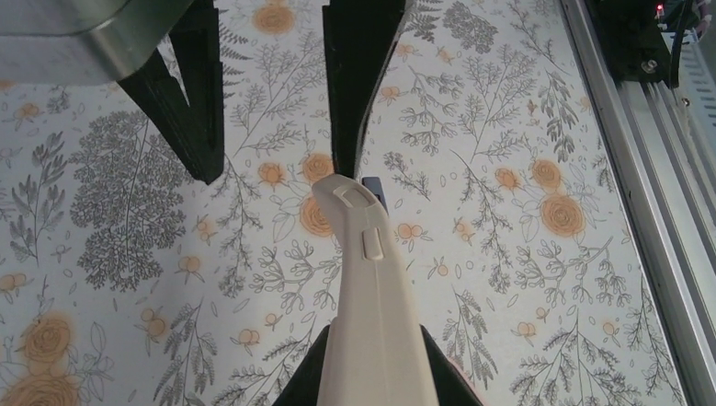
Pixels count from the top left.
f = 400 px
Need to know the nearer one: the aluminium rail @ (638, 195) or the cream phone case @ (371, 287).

The cream phone case.

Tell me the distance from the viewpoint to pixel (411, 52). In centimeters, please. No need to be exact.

Around 40 centimeters.

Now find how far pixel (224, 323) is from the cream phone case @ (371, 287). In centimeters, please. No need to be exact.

Around 23 centimeters.

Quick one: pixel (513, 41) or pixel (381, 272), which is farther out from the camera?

Pixel (513, 41).

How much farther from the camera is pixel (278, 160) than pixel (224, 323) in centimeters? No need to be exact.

Around 6 centimeters.

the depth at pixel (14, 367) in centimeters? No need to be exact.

Around 26 centimeters.

